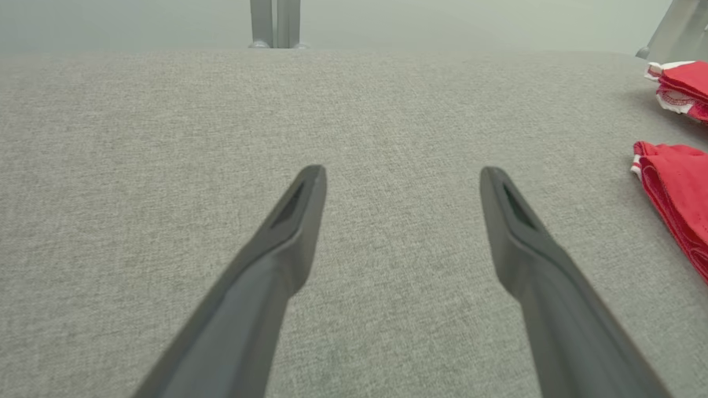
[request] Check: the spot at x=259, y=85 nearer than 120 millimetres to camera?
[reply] no
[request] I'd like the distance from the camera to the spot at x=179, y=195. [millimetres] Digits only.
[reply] 206
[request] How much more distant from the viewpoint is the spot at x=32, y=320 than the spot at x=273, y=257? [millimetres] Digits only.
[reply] 81
